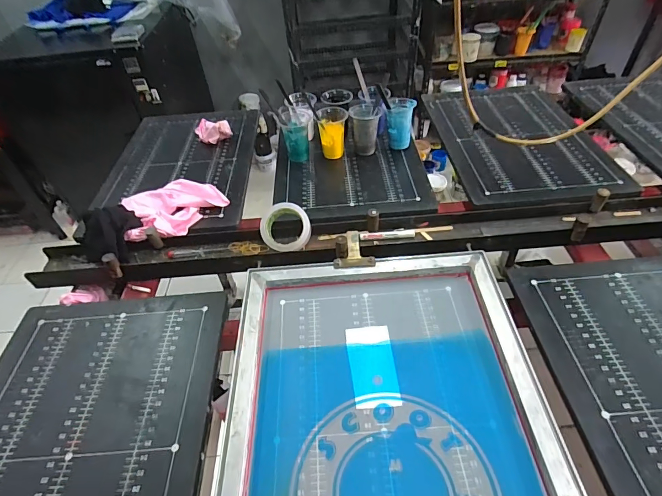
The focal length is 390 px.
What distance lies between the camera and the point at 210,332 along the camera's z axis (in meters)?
0.724

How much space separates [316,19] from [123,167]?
1879 millimetres

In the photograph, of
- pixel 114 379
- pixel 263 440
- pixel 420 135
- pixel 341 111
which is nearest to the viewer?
pixel 263 440

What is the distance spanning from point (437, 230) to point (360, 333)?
0.328m

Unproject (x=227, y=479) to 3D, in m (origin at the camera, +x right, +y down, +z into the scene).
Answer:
(-0.139, 0.312, 0.523)

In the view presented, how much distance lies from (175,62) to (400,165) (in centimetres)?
161.1

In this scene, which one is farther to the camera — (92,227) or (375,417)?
(92,227)

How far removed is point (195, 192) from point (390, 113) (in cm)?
56.1

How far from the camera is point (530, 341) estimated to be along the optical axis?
2.165 feet

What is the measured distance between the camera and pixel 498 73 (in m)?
2.459

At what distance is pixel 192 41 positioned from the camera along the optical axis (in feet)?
8.157

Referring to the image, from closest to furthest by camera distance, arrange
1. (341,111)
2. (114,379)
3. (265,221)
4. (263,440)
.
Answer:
(263,440), (114,379), (265,221), (341,111)

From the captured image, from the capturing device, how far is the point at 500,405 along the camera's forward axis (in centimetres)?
59.1

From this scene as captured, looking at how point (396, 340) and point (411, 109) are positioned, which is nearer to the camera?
point (396, 340)

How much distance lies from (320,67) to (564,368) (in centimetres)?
242.7

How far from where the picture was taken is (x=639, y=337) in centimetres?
66.2

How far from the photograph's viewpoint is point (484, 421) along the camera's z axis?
1.918 feet

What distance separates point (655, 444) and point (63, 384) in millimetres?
930

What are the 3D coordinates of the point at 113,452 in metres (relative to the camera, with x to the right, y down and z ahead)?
(-0.325, 0.306, 0.581)

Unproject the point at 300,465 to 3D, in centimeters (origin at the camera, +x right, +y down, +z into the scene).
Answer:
(-4.4, 31.0, 55.3)

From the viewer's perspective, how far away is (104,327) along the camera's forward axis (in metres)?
0.749

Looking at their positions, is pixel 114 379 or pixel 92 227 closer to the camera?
pixel 114 379

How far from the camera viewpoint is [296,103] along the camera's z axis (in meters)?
1.150
